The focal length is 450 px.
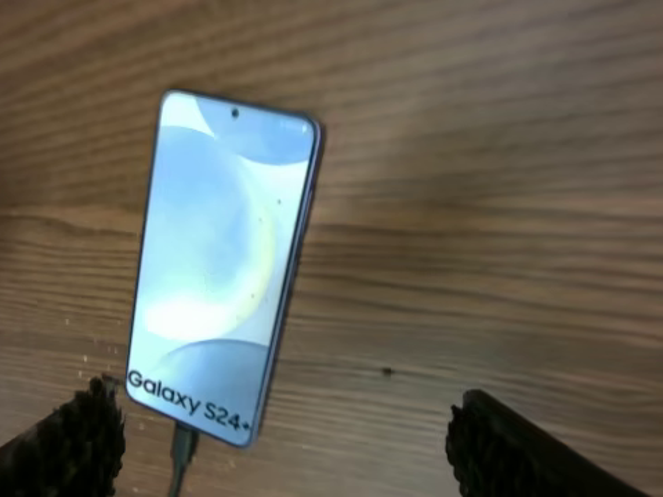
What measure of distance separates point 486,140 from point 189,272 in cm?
13.7

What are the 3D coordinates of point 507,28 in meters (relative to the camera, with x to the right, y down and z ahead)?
(0.063, -0.079, 0.164)

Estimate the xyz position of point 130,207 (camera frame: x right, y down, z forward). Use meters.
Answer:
(-0.099, -0.020, 0.214)

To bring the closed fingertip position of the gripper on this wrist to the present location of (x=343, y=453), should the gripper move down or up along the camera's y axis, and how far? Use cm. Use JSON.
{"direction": "down", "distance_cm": 6.2}

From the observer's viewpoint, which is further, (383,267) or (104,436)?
(383,267)

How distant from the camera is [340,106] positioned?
0.182m

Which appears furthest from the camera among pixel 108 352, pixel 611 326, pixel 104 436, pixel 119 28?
pixel 108 352

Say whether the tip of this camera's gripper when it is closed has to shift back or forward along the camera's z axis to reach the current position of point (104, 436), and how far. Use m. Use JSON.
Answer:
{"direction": "back", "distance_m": 0.017}

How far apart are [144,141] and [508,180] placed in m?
0.160

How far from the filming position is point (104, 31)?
0.655 ft

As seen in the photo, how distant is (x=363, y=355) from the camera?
0.200 m

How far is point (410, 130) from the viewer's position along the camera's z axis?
178mm

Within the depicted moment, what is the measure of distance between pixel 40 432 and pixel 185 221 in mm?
141

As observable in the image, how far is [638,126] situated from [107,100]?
0.219m

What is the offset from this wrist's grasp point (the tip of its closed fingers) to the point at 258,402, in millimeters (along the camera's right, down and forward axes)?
(-27, 37, 113)

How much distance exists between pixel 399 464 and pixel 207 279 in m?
0.121

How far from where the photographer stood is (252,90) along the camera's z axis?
18.9cm

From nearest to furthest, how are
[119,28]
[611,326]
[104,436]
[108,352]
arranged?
[104,436] → [611,326] → [119,28] → [108,352]

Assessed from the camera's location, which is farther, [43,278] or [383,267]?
[43,278]

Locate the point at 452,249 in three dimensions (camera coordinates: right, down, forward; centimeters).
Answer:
(4.8, 0.0, 18.3)

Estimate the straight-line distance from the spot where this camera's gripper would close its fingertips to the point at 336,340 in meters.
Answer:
0.108

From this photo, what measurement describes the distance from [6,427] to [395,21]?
315mm

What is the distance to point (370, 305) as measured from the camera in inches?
7.68

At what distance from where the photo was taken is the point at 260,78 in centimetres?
18.7

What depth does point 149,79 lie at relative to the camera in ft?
0.653

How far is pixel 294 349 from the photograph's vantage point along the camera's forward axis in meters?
0.207

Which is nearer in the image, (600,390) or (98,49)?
(600,390)
